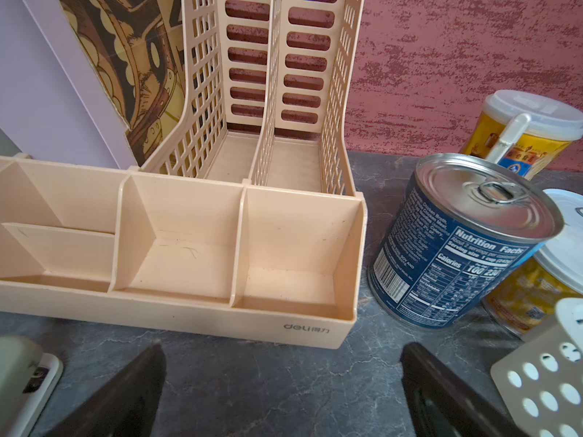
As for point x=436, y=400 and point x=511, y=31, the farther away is point x=511, y=31.
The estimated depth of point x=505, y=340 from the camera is 0.219 m.
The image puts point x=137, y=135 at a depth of 0.199 m.
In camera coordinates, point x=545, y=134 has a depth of 0.182 m.
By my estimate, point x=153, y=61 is 0.217 m from the camera.
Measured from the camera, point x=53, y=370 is 0.156 m away.
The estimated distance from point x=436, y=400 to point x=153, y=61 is 0.288 m.
